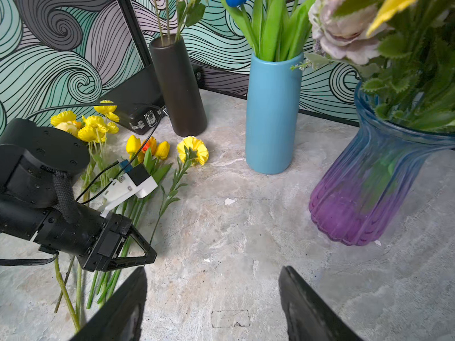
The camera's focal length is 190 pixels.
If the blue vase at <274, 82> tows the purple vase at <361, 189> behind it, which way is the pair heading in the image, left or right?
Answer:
Left.
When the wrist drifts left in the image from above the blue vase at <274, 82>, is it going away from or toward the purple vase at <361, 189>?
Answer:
Away from.
